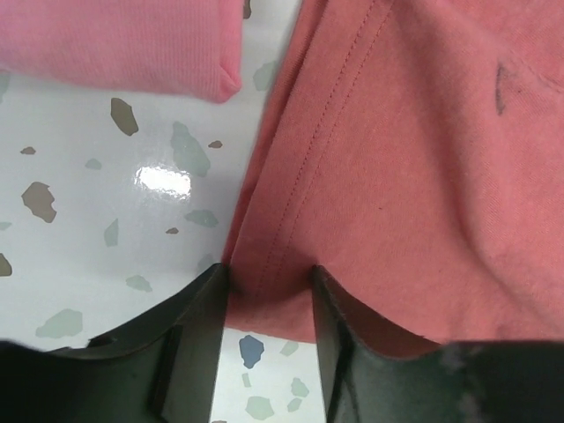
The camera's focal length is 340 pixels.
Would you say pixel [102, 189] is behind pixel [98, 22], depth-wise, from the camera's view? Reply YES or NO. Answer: YES
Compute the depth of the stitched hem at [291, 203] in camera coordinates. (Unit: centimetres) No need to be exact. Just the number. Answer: 14
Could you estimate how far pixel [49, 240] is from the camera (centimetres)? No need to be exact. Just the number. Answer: 14
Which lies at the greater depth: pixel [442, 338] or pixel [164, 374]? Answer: pixel [442, 338]
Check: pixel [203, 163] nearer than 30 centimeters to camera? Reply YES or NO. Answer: YES
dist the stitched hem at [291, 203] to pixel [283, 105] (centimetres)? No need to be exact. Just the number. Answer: 4
